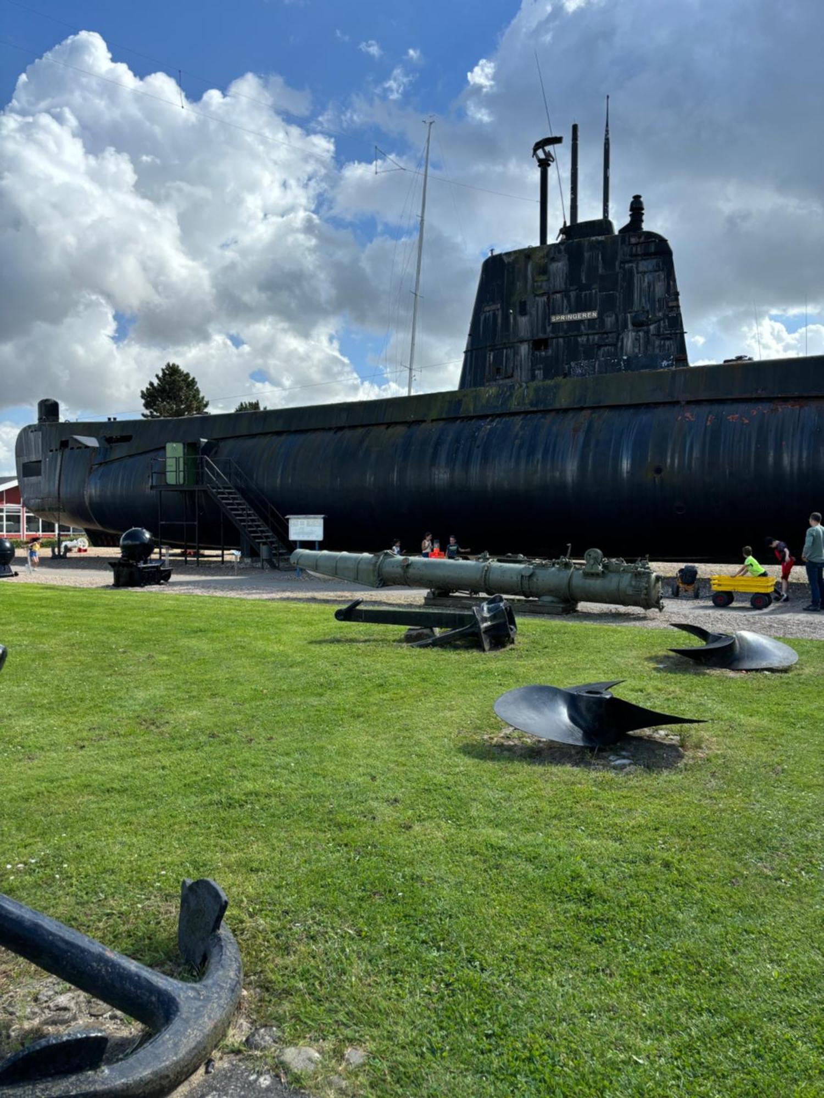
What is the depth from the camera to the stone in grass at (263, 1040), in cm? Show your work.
Edges: (244, 1039), (278, 1039)
Actual span across the line of sight: about 10.3 cm
Span in the image = 278 - 244 = 34 px
Focal length: about 790 px
Distance = focal length * actual span / span in the image = 790 * 10.3 / 34 = 239.3 cm
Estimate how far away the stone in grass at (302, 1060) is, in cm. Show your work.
Edges: (278, 1060), (321, 1060)
Actual span across the line of sight: about 12.4 cm
Span in the image = 321 - 278 = 43 px
Distance = focal length * actual span / span in the image = 790 * 12.4 / 43 = 227.8 cm
